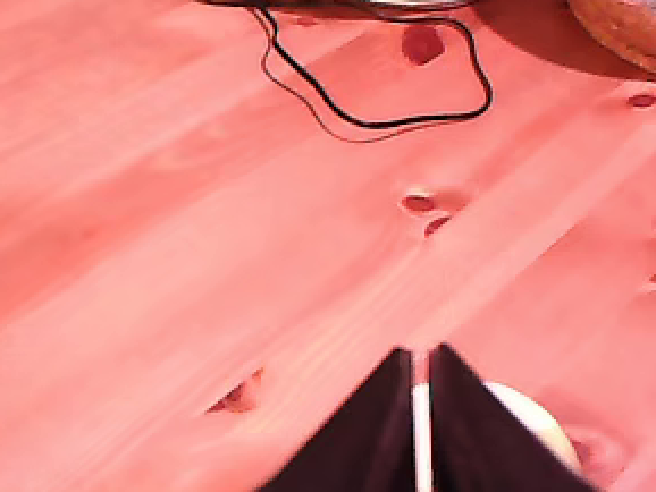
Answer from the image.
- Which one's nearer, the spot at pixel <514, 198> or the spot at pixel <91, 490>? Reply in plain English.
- Of the spot at pixel <91, 490> and the spot at pixel <514, 198>, the one nearer the lens is the spot at pixel <91, 490>.
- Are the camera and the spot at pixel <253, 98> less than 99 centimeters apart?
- Yep
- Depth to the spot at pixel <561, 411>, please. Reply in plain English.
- The range from the camera to the spot at pixel <561, 411> is 43.9 centimeters.
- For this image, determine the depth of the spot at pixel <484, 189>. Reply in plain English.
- The camera depth at the spot at pixel <484, 189> is 53.0 centimeters.
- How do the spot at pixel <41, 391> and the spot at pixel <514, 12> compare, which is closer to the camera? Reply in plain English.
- Weighing the spot at pixel <41, 391> against the spot at pixel <514, 12> for camera distance, the nearer is the spot at pixel <41, 391>.
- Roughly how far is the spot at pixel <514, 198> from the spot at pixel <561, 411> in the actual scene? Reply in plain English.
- In the real scene, the spot at pixel <514, 198> and the spot at pixel <561, 411> are separated by 12.9 centimeters, point to point.
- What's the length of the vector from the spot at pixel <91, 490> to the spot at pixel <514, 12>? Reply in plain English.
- Between the spot at pixel <91, 490> and the spot at pixel <514, 12>, the distance is 39.7 centimeters.
